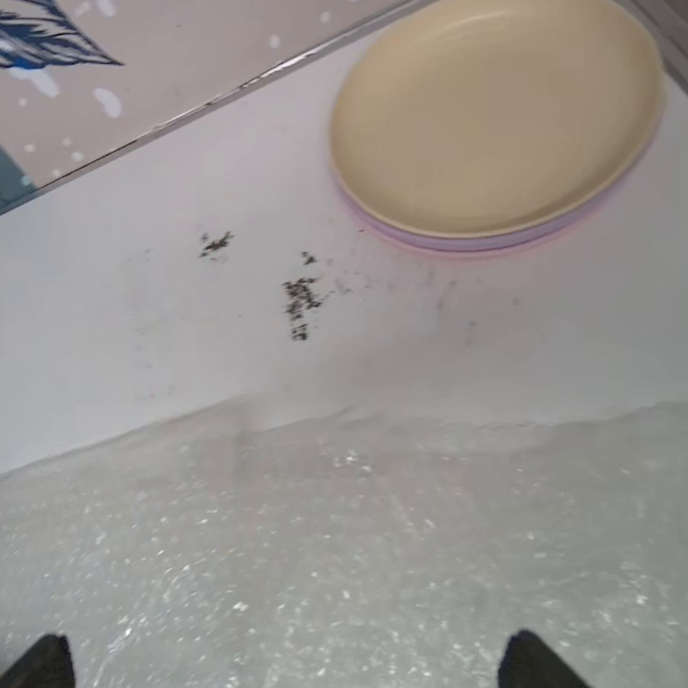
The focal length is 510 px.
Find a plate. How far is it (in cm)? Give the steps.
Position in the image: (496, 110)
Endpoints: (332, 115), (659, 115)
Apparent size = 659 - 332 = 327 px
True size ≈ 19.6 cm
Depth = focal length · true size / apparent size = 510 · 19.6 / 327 = 30.6 cm
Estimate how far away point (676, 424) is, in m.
0.262
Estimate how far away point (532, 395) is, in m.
0.289
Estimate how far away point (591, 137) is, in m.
0.301
